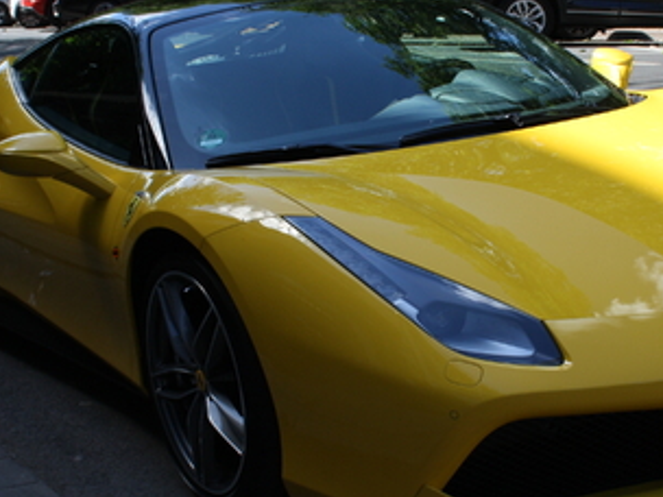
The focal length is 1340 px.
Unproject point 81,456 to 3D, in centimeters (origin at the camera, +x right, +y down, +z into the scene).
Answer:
(-73, 61, 395)

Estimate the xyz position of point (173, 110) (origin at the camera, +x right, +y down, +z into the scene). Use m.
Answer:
(-0.44, -0.39, 3.78)

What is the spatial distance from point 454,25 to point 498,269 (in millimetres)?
1574

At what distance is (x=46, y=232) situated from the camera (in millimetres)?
4137

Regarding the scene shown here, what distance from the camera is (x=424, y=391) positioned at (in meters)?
2.65

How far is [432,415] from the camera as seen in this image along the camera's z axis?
265cm

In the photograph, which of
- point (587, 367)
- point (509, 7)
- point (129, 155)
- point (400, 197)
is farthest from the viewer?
point (509, 7)

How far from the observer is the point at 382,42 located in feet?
13.2

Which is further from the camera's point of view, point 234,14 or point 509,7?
point 509,7

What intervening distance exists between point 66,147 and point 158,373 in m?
0.78

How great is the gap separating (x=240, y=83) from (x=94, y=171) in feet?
1.60

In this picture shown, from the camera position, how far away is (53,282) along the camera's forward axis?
4146 mm

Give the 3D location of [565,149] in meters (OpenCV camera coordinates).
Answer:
(0.63, -0.27, 3.54)

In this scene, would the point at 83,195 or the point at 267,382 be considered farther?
the point at 83,195

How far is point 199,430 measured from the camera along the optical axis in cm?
343

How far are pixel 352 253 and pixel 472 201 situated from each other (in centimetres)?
41

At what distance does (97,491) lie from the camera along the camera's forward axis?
3687 mm

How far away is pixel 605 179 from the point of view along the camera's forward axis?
3345 mm

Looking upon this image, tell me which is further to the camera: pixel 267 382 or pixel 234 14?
pixel 234 14

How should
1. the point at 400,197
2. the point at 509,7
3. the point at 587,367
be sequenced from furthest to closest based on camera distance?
the point at 509,7
the point at 400,197
the point at 587,367

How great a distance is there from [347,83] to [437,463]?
1.47 meters

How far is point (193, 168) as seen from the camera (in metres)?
3.59

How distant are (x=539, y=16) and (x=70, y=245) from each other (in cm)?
1336
